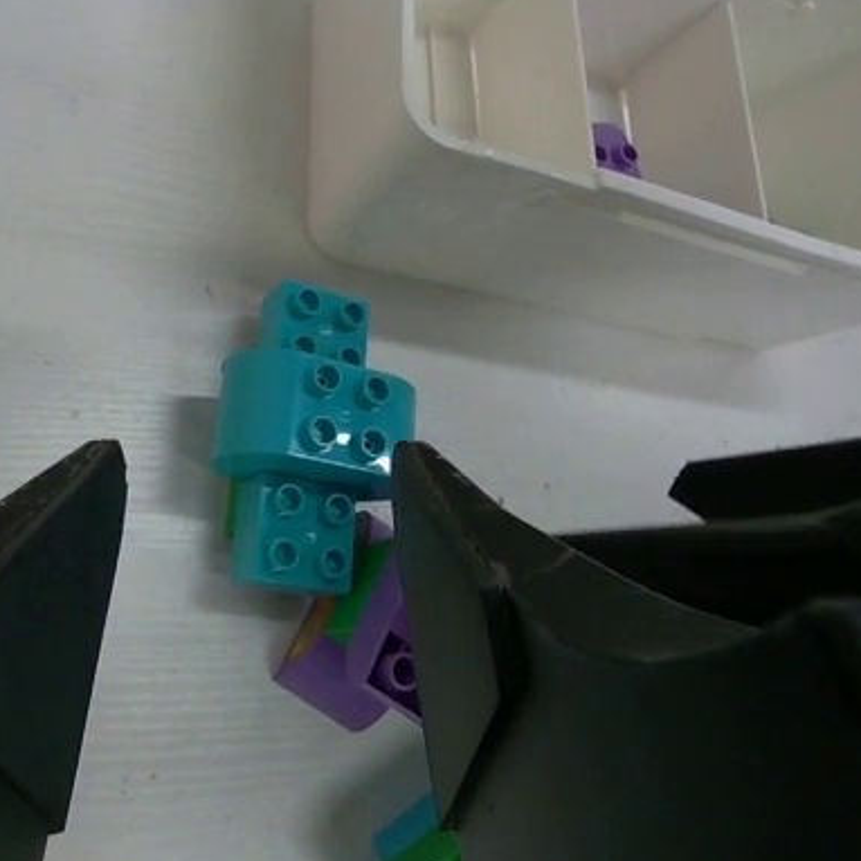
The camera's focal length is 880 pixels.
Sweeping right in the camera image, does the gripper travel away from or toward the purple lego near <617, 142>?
Toward.
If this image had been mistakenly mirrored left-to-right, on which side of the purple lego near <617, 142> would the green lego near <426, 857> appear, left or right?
Right.
